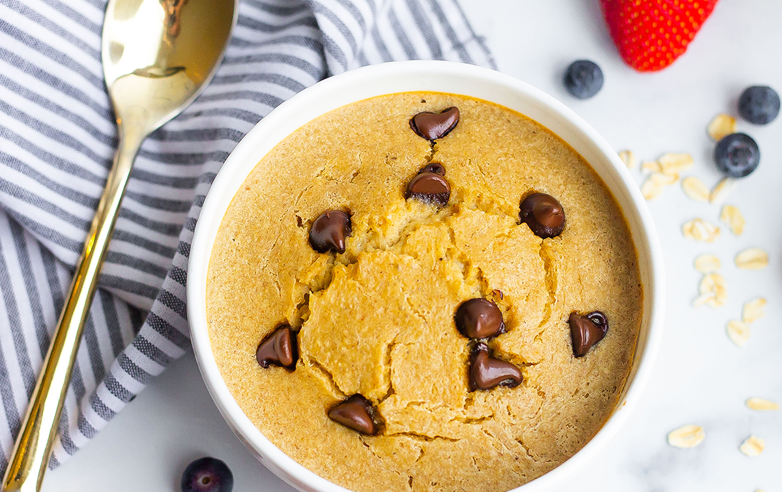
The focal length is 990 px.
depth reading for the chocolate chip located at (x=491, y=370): 215mm
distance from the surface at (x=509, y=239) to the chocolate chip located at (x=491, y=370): 30mm
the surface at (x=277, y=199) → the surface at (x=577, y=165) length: 72mm
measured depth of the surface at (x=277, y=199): 234mm
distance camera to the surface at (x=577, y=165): 237mm
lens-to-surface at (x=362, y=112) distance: 239mm
